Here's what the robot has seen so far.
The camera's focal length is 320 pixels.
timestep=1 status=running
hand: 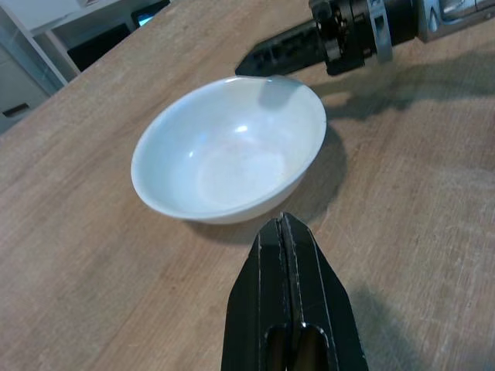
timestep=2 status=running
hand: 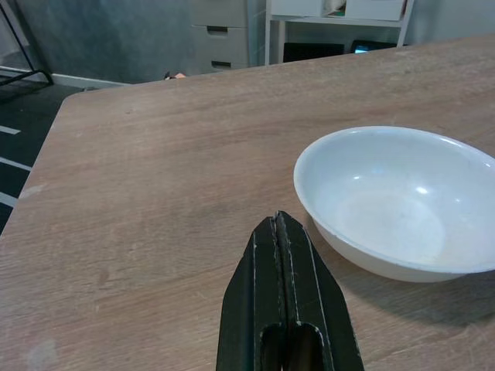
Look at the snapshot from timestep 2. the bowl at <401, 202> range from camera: 9.9 inches
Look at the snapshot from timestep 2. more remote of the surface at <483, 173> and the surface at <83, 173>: the surface at <83, 173>
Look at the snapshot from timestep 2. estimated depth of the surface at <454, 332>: 6.8 inches
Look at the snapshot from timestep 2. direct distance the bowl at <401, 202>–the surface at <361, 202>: 1.3 inches
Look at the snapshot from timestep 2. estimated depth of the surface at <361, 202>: 10.0 inches
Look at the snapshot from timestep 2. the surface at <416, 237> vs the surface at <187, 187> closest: the surface at <416, 237>
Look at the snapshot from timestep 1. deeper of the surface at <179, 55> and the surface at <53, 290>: the surface at <179, 55>
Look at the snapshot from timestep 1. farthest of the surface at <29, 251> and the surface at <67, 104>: the surface at <67, 104>
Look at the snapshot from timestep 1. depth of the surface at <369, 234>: 7.8 inches
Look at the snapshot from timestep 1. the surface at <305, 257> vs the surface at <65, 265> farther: the surface at <65, 265>
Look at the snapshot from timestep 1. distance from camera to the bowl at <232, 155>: 10.8 inches
